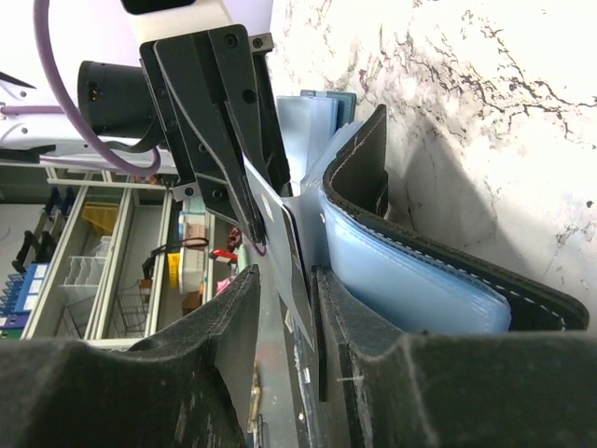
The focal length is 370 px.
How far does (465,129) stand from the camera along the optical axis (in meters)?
0.154

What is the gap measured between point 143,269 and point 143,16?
248.3 cm

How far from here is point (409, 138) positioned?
0.646ft

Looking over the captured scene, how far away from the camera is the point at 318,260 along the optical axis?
5.81 inches

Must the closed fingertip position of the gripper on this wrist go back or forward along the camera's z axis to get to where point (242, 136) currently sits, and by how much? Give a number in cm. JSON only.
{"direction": "forward", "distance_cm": 4.3}

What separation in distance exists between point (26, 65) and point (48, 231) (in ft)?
7.552

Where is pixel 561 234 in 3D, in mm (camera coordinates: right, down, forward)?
(79, 2, 110)

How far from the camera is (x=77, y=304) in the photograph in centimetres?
228.1

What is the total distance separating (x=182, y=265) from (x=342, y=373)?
8.218 ft

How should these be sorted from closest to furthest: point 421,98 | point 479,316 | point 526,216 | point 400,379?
point 400,379, point 479,316, point 526,216, point 421,98

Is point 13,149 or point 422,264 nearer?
point 422,264

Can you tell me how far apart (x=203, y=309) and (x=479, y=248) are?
0.353 ft

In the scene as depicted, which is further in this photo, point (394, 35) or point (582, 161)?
point (394, 35)

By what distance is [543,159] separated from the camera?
116 millimetres

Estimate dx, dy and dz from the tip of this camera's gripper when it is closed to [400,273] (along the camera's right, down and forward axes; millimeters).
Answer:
(38, -5, -32)

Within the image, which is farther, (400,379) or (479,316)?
(479,316)

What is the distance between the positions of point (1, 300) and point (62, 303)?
0.300 m

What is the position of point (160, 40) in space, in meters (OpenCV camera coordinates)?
(-0.076, -0.100, 0.195)

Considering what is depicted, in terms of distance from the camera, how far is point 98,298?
7.172 ft

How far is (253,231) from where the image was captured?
178mm

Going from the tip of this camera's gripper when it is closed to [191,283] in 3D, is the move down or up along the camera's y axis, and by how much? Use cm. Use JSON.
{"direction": "down", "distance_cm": 36.3}

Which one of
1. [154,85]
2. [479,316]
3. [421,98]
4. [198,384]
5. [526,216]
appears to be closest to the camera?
[198,384]

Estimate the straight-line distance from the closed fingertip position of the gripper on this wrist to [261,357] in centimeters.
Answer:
62.8

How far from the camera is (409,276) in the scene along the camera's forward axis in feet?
0.377

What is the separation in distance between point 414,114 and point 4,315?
258.9cm

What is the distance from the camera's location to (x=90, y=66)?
0.891 ft

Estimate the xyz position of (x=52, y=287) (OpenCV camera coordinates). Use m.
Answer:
(-1.498, 0.368, 2.175)
